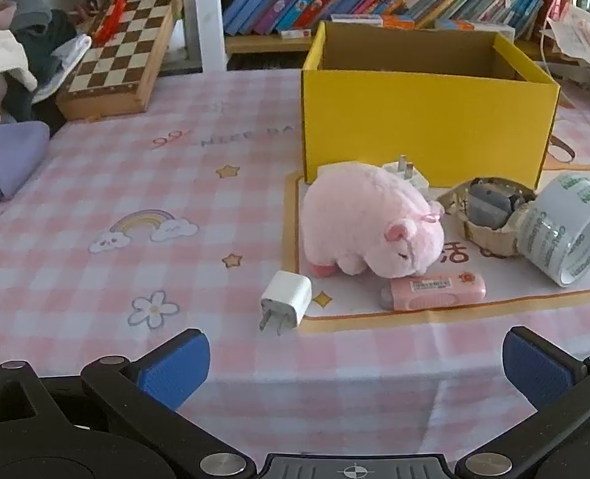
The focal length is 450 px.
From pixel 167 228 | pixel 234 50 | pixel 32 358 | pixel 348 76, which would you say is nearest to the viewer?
pixel 32 358

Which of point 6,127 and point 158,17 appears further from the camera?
point 158,17

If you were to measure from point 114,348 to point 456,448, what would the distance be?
0.921ft

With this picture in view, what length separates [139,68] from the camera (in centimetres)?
60.2

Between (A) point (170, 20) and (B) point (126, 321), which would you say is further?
(A) point (170, 20)

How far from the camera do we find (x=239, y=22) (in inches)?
30.09

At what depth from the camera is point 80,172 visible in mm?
498

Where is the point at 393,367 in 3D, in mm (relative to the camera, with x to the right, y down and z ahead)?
(61, 82, 276)

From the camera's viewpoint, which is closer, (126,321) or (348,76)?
(126,321)

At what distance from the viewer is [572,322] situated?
28.5 cm

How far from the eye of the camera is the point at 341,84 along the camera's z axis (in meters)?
0.368

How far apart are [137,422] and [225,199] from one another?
1.219ft

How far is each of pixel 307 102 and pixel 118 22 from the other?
48.4 cm

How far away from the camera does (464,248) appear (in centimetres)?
35.7

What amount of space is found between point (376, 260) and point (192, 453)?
243mm

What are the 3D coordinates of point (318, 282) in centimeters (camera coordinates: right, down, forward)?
(1.8, 3.2, 34.0)

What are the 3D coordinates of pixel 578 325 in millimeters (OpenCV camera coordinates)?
(206, 66, 282)

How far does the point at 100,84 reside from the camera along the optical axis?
594mm

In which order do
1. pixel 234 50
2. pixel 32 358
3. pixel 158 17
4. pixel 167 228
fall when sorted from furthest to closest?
pixel 234 50 > pixel 158 17 > pixel 167 228 > pixel 32 358

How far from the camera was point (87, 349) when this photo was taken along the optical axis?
0.979 ft

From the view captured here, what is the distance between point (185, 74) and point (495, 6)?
0.597 meters

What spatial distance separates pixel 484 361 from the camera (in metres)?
0.272

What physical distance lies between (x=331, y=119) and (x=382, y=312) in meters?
0.178
